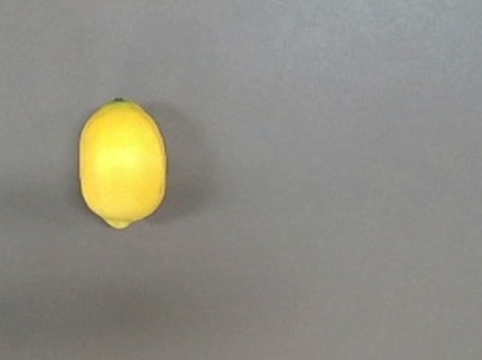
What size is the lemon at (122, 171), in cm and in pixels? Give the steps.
True size ≈ 9.0 cm
Endpoints: (122, 100), (122, 228)
Size in the image = 228 − 100 = 128 px
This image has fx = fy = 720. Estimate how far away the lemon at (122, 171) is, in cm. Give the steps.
Distance from the camera = focal length × true size ÷ size in the image = 720 × 9.0 ÷ 128 = 50.6 cm
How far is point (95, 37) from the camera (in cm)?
53.0
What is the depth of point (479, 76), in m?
0.53
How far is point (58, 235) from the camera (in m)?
0.56
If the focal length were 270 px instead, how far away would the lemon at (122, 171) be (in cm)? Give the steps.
Distance from the camera = focal length × true size ÷ size in the image = 270 × 9.0 ÷ 128 = 19.0 cm
